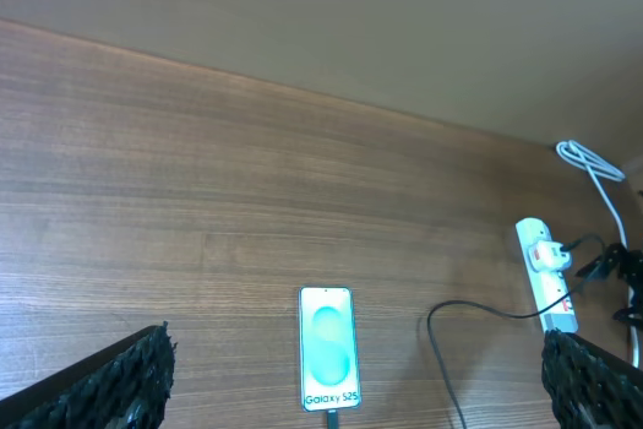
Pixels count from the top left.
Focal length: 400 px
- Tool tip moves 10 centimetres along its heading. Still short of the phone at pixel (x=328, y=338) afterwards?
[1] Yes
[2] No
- [1]
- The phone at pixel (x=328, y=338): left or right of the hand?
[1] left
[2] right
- [1]
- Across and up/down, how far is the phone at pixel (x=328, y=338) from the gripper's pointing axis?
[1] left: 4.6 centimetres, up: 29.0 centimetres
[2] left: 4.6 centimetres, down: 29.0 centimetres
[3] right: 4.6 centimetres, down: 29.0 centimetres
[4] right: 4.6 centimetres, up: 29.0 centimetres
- [2]
